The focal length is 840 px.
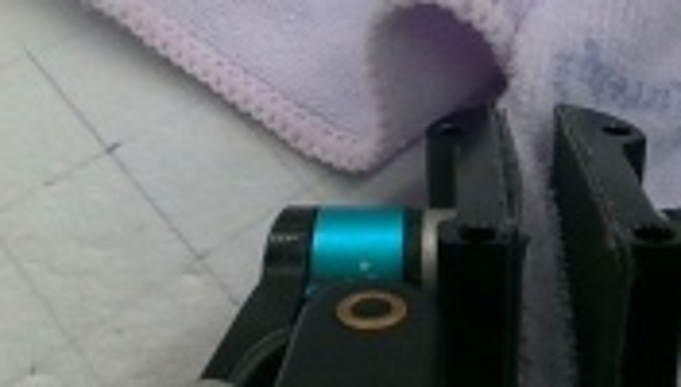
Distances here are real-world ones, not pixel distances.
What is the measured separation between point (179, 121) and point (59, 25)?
0.028m

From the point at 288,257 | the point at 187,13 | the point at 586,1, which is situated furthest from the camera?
the point at 187,13

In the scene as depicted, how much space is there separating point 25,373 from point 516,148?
0.225ft

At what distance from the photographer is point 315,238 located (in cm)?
8.3

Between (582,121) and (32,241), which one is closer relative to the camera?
(582,121)

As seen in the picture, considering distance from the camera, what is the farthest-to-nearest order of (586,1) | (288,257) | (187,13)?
(187,13) → (586,1) → (288,257)

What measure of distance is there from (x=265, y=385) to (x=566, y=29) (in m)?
0.059

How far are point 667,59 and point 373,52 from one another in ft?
0.135

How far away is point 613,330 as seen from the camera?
0.077 m

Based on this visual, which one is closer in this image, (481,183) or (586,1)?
(481,183)

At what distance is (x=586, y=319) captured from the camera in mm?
86

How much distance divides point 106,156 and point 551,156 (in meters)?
0.069

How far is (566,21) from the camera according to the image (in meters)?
0.104

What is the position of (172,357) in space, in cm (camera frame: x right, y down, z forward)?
(-2.2, 2.2, 11.6)

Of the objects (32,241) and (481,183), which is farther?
(32,241)

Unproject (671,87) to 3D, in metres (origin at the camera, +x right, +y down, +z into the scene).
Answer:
(0.046, -0.015, 0.113)

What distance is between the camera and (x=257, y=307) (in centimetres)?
7.8

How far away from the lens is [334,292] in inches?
2.87

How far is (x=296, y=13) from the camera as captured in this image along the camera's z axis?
0.468ft

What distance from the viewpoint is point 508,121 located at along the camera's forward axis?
101mm

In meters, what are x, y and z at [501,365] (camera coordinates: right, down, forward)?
(0.015, 0.016, 0.079)

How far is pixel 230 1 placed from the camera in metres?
0.142
